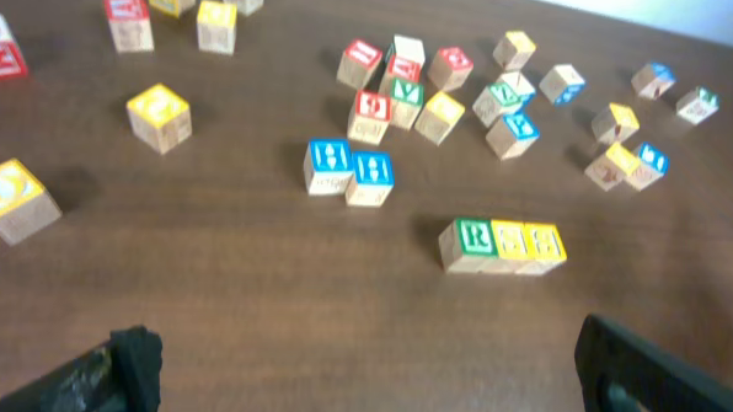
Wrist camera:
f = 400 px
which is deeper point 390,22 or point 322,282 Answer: point 390,22
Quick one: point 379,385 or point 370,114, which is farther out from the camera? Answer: point 370,114
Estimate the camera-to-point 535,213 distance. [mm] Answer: 377
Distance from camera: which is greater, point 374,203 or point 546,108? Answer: point 546,108
